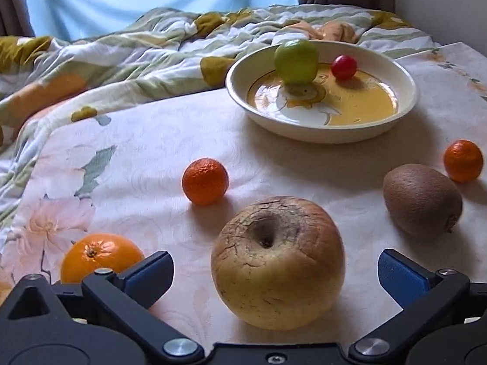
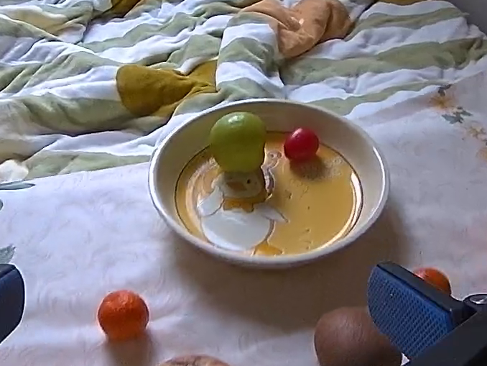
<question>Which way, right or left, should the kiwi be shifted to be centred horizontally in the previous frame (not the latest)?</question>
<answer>left</answer>
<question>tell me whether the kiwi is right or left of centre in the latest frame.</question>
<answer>right</answer>
